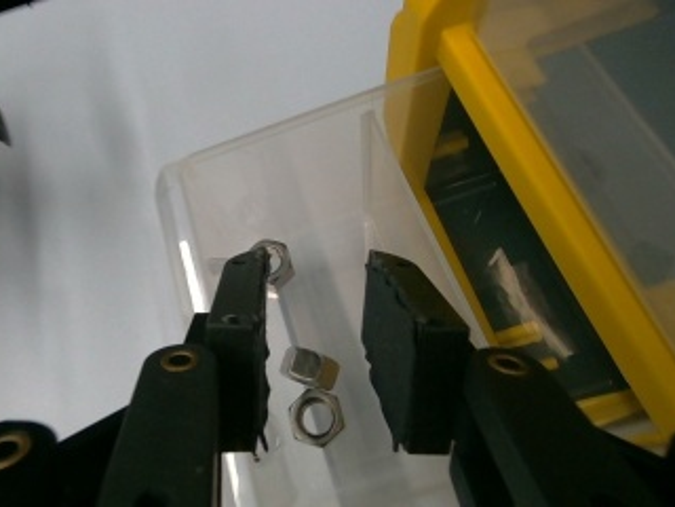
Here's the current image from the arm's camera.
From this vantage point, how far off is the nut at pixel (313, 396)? 7.1 in.
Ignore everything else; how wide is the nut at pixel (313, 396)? 0.9 in.
